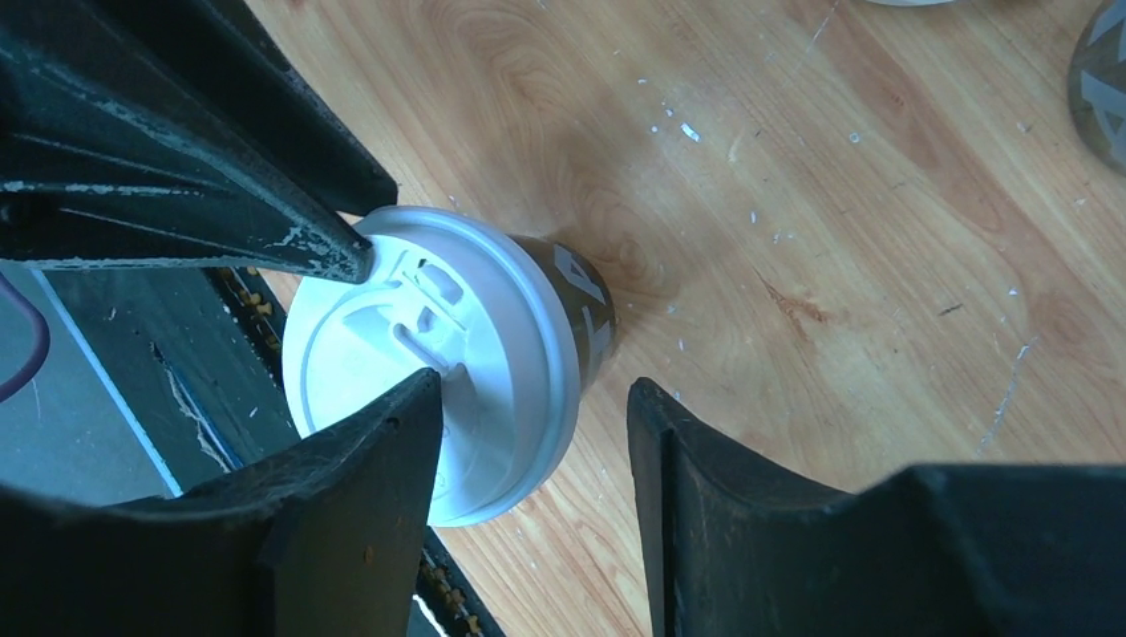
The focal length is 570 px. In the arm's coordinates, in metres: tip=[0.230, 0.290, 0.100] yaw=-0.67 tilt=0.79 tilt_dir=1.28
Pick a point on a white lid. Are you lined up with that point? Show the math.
White lid: at (456, 308)
Where the gripper would land, going straight down: (534, 384)
Error right in the image ≈ -0.012 m
Error up in the image ≈ 0.022 m
Image right, in the arm's axes = (cos(yaw), sin(yaw)) = (cos(-0.67), sin(-0.67)) = (0.784, -0.621)
Image up, in the arm's axes = (-sin(yaw), cos(yaw)) = (0.621, 0.784)
Move = error right × image right + error up × image up = -0.012 × (0.784, -0.621) + 0.022 × (0.621, 0.784) = (0.004, 0.025) m
Goal = tip + move = (0.230, 0.290) + (0.004, 0.025) = (0.234, 0.315) m
Distance to move = √(0.004² + 0.025²) = 0.025 m
Lined up (within 0.02 m)? 0.025 ≥ 0.02, so no
